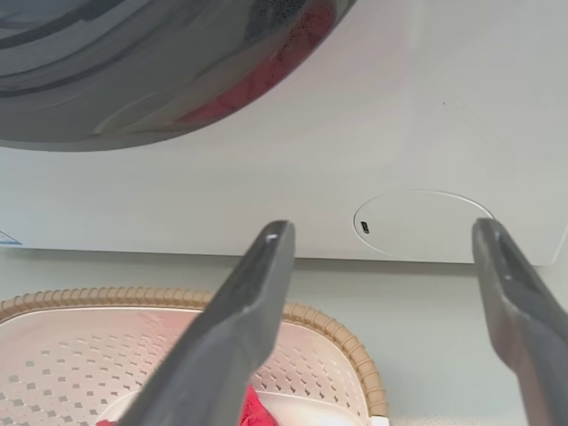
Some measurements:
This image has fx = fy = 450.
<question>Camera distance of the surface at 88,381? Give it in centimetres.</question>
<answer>38.0 cm, roughly.</answer>
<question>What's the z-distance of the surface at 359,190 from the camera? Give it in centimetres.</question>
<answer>Around 33.0 cm.</answer>
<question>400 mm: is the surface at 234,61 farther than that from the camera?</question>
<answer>Nope.</answer>
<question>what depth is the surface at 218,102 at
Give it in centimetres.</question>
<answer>It's about 23.9 cm away.</answer>
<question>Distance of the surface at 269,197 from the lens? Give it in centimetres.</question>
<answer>The depth is 35.9 cm.</answer>
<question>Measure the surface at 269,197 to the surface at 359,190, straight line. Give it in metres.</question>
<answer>I'd say 0.071 m.</answer>
